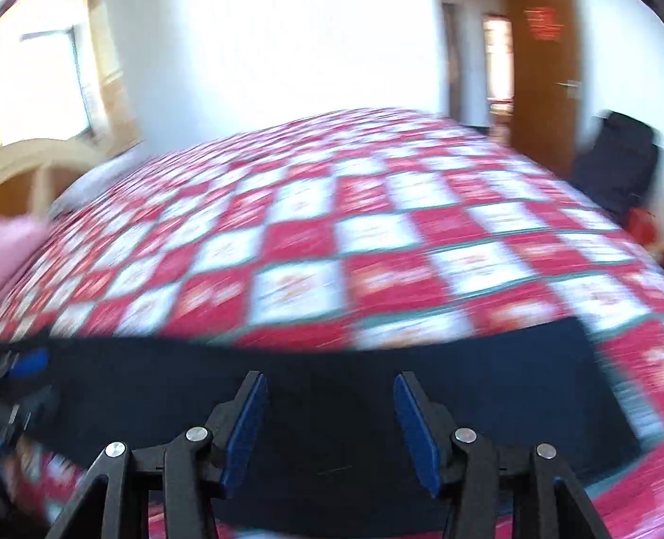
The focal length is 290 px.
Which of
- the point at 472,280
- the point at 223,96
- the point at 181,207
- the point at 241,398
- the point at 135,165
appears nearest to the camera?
the point at 241,398

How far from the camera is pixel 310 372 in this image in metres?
0.205

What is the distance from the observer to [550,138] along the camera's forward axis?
5.599 ft

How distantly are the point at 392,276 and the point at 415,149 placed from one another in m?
0.485

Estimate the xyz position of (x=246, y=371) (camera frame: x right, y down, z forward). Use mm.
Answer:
(-68, 79, 212)

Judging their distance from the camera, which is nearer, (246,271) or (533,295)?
(533,295)

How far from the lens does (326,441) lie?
16.0cm

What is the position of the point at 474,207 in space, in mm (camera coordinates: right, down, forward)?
(212, -98, 392)

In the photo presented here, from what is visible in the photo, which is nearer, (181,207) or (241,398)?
(241,398)

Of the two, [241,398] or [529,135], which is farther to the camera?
[529,135]

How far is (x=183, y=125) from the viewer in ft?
6.617

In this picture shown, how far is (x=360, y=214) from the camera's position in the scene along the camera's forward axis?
408mm

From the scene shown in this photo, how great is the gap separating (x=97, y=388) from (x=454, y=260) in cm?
40.2

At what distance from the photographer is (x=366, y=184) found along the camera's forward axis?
1.609 ft

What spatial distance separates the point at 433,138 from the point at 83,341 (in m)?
0.882

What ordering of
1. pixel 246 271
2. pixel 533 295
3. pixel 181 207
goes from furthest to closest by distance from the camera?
pixel 181 207 > pixel 246 271 > pixel 533 295

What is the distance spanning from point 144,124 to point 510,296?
9.176 ft

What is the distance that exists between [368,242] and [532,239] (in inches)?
8.31

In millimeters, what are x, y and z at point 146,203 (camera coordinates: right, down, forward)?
(-476, -184, 633)

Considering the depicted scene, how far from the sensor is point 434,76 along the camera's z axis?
6.327 feet

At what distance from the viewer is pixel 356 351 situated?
21.5cm

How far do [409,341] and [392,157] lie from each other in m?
0.496

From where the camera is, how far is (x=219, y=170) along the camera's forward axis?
726 mm
